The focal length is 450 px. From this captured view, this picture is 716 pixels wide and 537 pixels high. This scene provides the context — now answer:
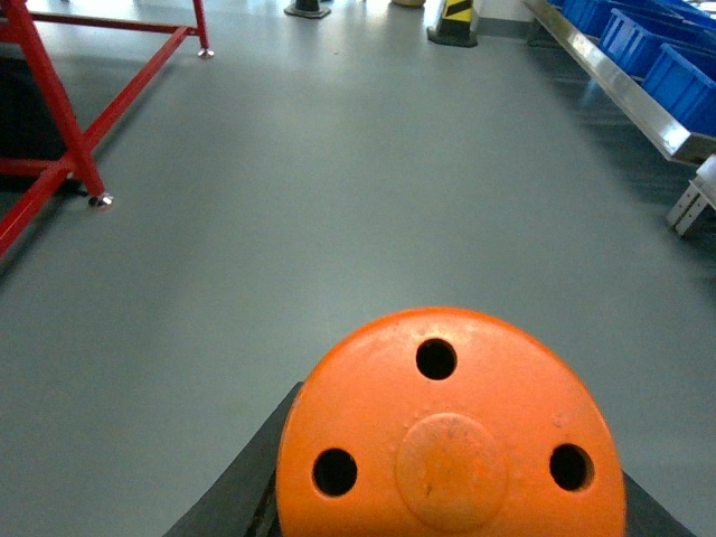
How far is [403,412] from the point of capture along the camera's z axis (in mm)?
69

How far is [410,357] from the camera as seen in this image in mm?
69

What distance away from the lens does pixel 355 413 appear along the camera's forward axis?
69mm

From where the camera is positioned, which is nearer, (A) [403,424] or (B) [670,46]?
(A) [403,424]

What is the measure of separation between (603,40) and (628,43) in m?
0.200

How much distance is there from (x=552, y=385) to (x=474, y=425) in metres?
0.013

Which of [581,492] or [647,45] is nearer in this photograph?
[581,492]

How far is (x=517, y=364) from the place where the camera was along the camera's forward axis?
6.8 cm

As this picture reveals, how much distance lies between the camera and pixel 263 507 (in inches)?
2.74

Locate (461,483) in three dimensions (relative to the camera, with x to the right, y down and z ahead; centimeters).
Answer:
(1.4, 3.0, 6.6)

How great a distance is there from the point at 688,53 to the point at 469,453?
2.330 m

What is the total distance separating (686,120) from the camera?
159.1cm

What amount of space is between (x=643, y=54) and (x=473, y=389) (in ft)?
7.675

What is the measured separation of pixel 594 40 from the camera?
2220mm

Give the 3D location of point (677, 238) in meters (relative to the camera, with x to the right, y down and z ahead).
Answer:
(1.236, -0.158, 1.751)

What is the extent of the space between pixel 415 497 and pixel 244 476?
0.028 m

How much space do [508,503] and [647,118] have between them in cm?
207.2

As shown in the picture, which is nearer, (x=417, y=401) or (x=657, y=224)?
(x=417, y=401)

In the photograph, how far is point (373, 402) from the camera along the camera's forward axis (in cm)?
6.9

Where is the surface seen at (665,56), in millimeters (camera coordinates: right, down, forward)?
(1168, -865, 1722)

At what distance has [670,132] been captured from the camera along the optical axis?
159.9cm
